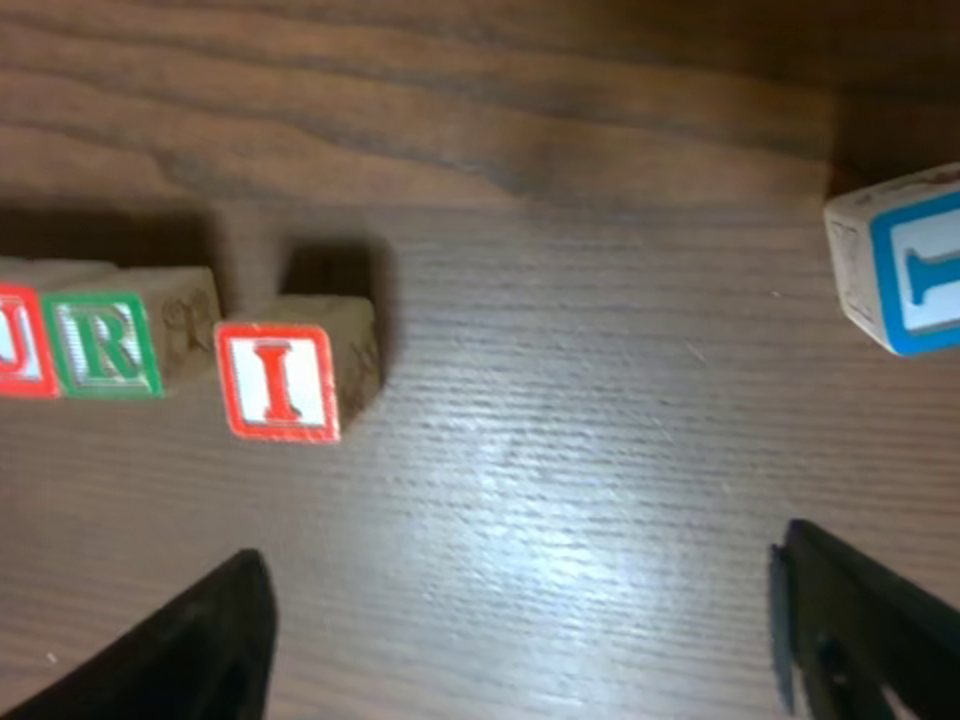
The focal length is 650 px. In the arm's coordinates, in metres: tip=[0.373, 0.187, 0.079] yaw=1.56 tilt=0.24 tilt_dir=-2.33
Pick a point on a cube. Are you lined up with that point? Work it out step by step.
Cube: at (299, 357)
Spot straight below the gripper: (565, 402)
Error right in the picture ≈ -0.060 m
Error up in the picture ≈ 0.017 m
Picture right, in the arm's axes = (cos(yaw), sin(yaw)) = (cos(1.56), sin(1.56)) = (0.011, 1.000)
Picture up, in the arm's axes = (-sin(yaw), cos(yaw)) = (-1.000, 0.011)
Move = error right · picture right + error up · picture up = -0.060 · (0.011, 1.000) + 0.017 · (-1.000, 0.011) = (-0.018, -0.060) m
Goal = tip + move = (0.373, 0.187) + (-0.018, -0.060) = (0.355, 0.127) m
Distance to move = √((-0.018)² + (-0.060)²) = 0.063 m
Lined up (within 0.02 m)? 0.063 ≥ 0.02, so no
